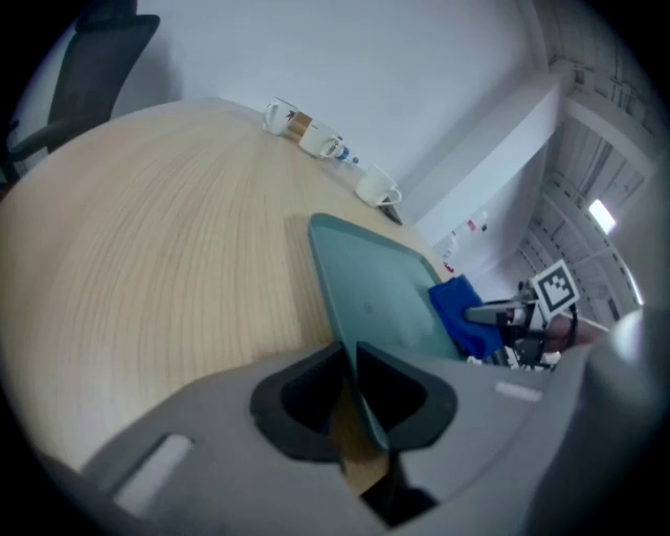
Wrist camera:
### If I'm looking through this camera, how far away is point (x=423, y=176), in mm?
988

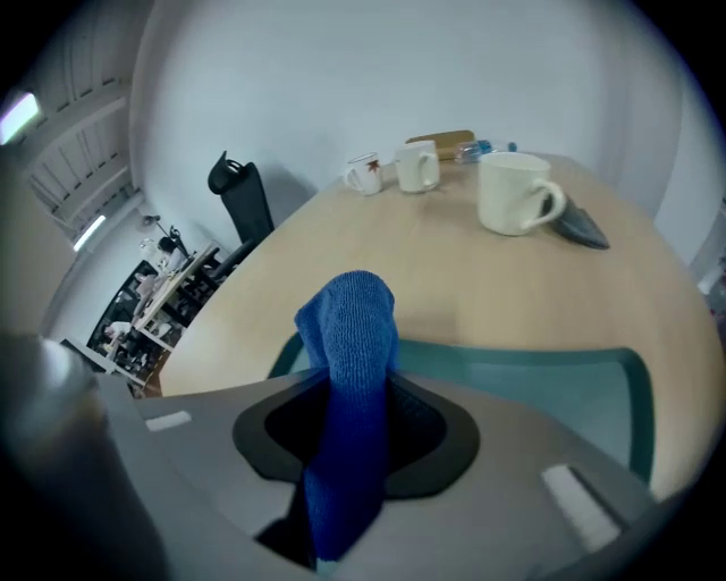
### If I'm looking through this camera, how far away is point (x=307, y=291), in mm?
234

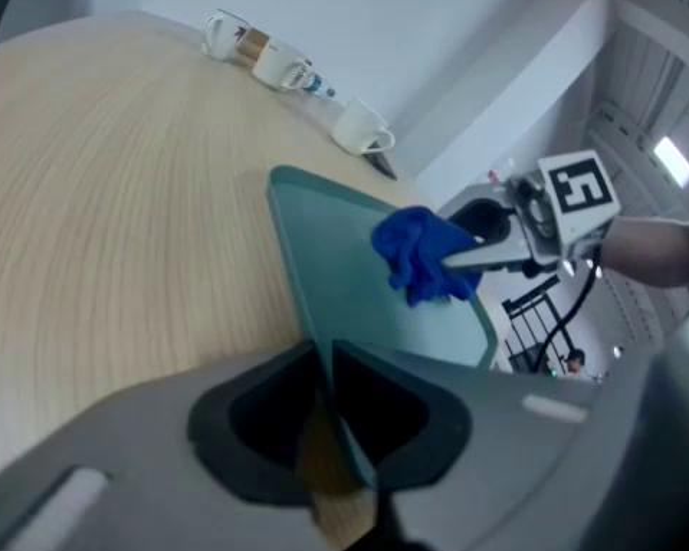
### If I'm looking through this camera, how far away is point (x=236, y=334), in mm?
93

